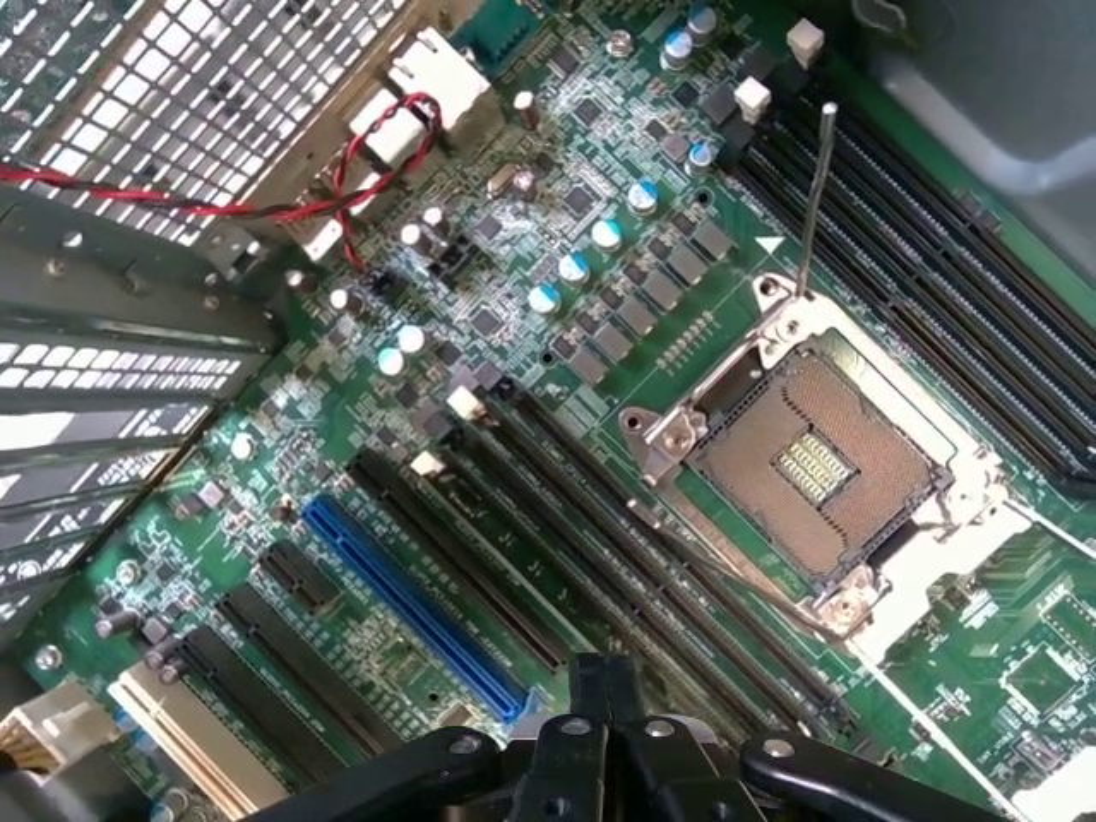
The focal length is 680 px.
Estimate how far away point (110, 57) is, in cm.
11.8
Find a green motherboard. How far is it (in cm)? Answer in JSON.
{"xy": [980, 701], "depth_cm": 20.0}
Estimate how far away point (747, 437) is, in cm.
20.1
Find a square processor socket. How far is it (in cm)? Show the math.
Position in the image: (805, 458)
Endpoints: (746, 395), (888, 537)
Span in the image = √((888 − 746)² + (537 − 395)²) = 201 px
Real span ≈ 5.9 cm
Depth = focal length × real span / span in the image = 680 × 5.9 / 201 = 20.0 cm
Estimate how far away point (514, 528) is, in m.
0.204
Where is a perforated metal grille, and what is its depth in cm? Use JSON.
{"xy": [173, 95], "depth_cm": 13.5}
